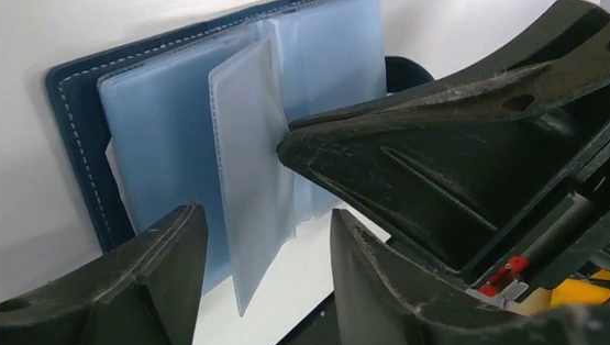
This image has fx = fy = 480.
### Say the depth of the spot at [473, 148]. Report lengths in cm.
16.5

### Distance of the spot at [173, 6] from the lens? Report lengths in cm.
15.4

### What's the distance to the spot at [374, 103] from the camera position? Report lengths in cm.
17.8

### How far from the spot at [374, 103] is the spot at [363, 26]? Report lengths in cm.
5.9

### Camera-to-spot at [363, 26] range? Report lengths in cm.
22.0

